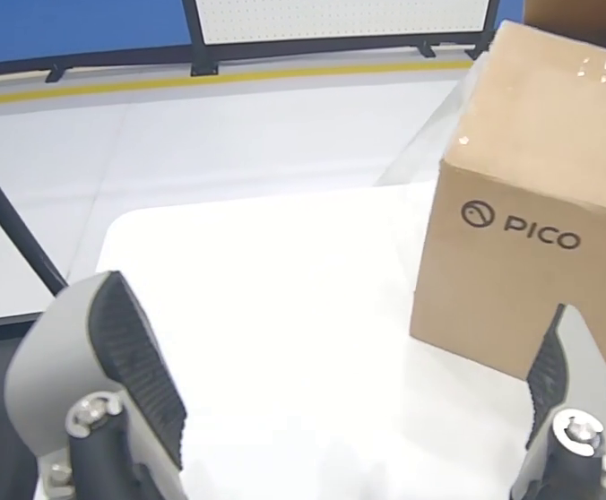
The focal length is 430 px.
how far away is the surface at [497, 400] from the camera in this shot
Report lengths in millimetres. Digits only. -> 295
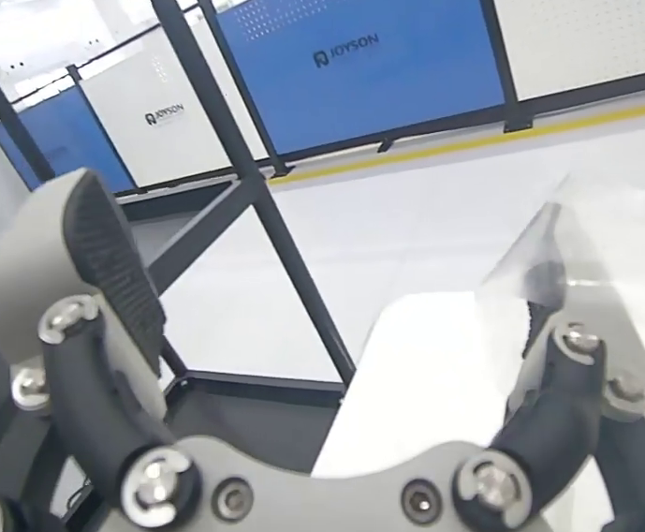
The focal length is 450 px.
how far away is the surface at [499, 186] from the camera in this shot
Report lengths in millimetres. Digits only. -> 1771
